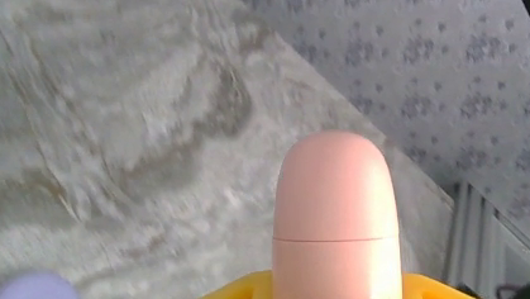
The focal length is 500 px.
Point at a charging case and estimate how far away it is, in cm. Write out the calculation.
Pixel: (337, 259)
Edge pixels: (272, 274), (401, 274)
Size in the image = 401 - 272 = 129 px
Actual size ≈ 1.9 cm
Distance from the camera = focal length · actual size / size in the image = 500 · 1.9 / 129 = 7.4 cm
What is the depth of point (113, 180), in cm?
38.2
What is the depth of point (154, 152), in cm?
42.3
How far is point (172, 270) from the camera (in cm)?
36.7
